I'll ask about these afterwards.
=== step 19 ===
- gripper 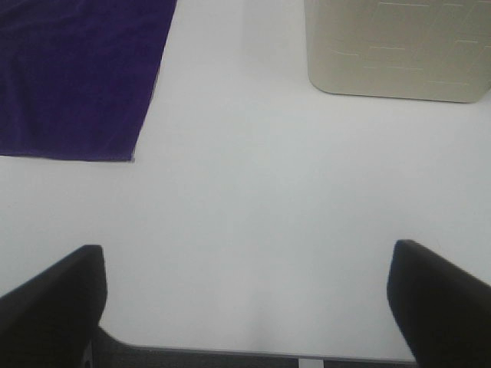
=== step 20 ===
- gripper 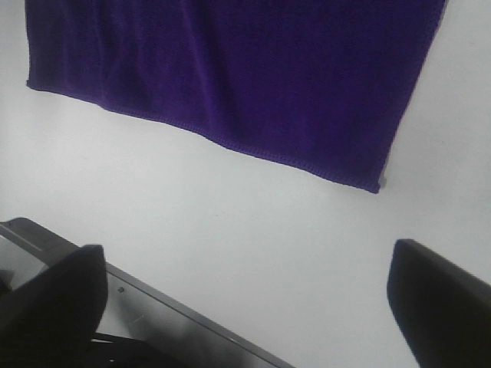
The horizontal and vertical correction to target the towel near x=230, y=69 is 0.3 inches left and 1.7 inches up.
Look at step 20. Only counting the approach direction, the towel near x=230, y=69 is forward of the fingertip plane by 6.4 inches.
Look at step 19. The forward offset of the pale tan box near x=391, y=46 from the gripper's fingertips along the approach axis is 12.1 inches.
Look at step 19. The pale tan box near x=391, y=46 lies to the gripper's right.
